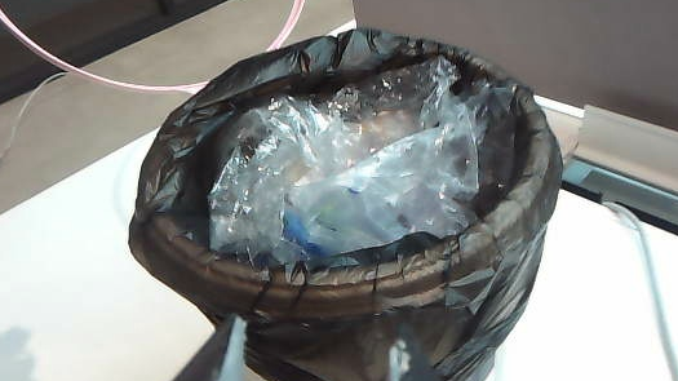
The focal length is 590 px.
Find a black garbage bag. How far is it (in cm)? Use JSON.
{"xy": [326, 318], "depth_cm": 25.8}
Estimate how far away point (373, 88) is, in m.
0.419
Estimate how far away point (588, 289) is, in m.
0.555
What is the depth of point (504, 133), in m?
0.365
